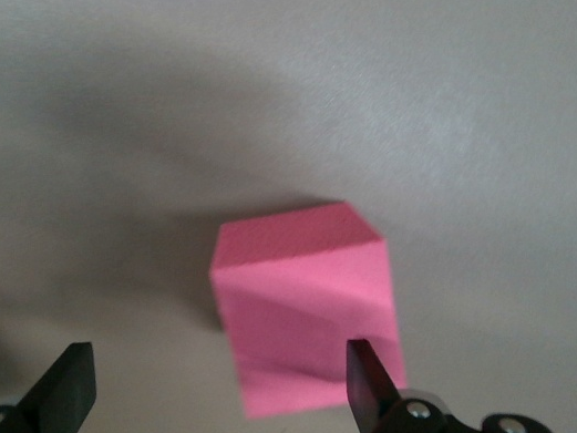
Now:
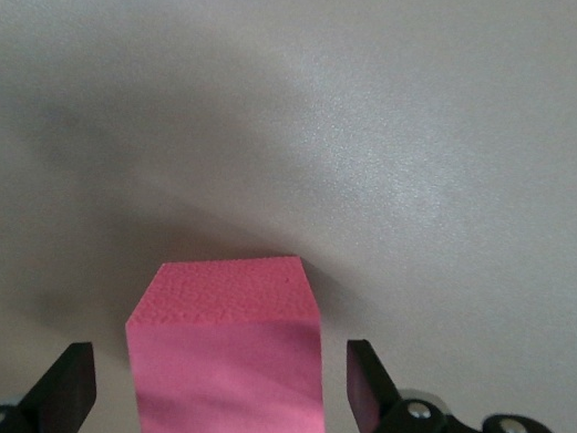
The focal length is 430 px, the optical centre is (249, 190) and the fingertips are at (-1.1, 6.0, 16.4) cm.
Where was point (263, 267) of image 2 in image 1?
[317, 213]
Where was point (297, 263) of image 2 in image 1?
[348, 206]
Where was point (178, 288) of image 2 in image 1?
[246, 239]
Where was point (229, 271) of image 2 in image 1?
[288, 221]
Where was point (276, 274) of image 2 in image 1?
[331, 217]
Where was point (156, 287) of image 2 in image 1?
[225, 241]
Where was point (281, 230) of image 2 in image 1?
[327, 181]
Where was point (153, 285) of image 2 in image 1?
[221, 240]
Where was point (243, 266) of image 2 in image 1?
[298, 215]
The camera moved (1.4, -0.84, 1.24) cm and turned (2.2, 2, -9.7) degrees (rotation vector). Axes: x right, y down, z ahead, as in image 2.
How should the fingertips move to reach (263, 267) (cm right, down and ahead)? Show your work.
Match in image 1: (317, 213)
Lens distortion: small
With the camera's turn undone = (317, 213) rotated by (-2.2, -2, 9.7) degrees = (296, 239)
Shift in x = 296 − 263 = 33 px
Pixels from centre = 296 − 249 = 47 px
Depth = (focal length × move right − pixels from centre × move ahead) / shift = (430 × 1.4 − 47 × 1.24) / 33 = (602 − 58.28) / 33 = 543.72 / 33 = 16.5 cm
Right of the camera = (x − centre x) × depth / focal length = (263 − 249) × 16.5 / 430 = 0.5 cm
Down from the camera = (y − centre y) × depth / focal length = (267 − 190) × 16.5 / 430 = 3.0 cm
From the fingertips = (right, down, depth) − fingertips = (0.5, 3.0, 16.5) − (-1.1, 6.0, 16.4) = (1.6, -3.0, 0.1) cm
Is that point where the fingertips would close? no
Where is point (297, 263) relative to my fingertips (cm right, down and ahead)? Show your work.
Match in image 1: (348, 206)
Lens distortion: small
With the camera's turn undone = (348, 206) rotated by (-2.2, -2, 9.7) degrees = (327, 237)
Shift in x = 327 − 297 = 30 px
Pixels from centre = 327 − 249 = 78 px
Depth = (focal length × move right − pixels from centre × move ahead) / shift = (430 × 1.4 − 78 × 1.24) / 30 = (602 − 96.72) / 30 = 505.28 / 30 = 16.8 cm
Right of the camera = (x − centre x) × depth / focal length = (297 − 249) × 16.8 / 430 = 1.9 cm
Down from the camera = (y − centre y) × depth / focal length = (263 − 190) × 16.8 / 430 = 2.9 cm
From the fingertips = (right, down, depth) − fingertips = (1.9, 2.9, 16.8) − (-1.1, 6.0, 16.4) = (3.0, -3.1, 0.4) cm
Is that point where the fingertips would close? no
